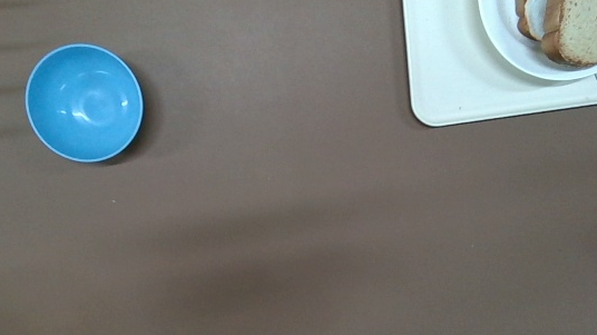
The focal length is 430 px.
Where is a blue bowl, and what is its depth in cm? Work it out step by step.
Position in the image: (84, 95)
Endpoints: (57, 49), (110, 156)
Span in pixels = sqrt((110 - 57)^2 + (156 - 49)^2) = 119 px
Actual span: about 13.5 cm
Depth = focal length * actual span / span in pixels = 430 * 13.5 / 119 = 48.8 cm
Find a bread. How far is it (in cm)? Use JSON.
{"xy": [580, 15], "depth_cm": 48.4}
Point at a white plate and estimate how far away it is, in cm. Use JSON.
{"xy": [521, 51], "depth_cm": 55.1}
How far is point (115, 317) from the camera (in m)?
0.591
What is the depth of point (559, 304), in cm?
59.9
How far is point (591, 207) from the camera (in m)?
0.581
